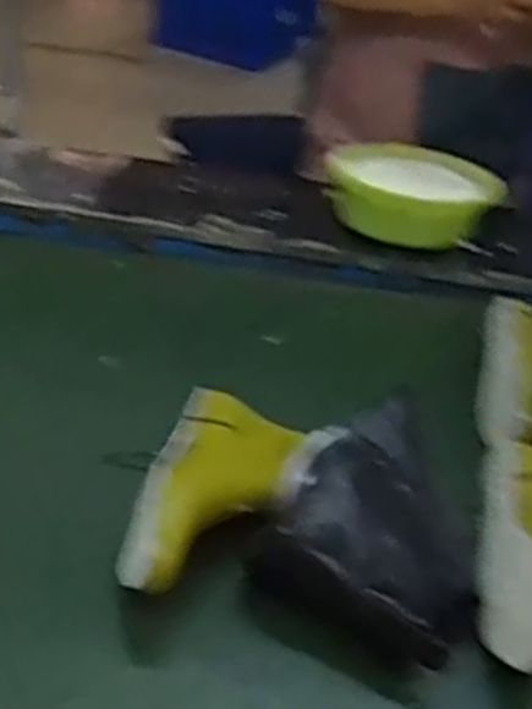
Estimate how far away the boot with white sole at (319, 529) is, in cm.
74.1
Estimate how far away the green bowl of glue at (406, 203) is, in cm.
116.8
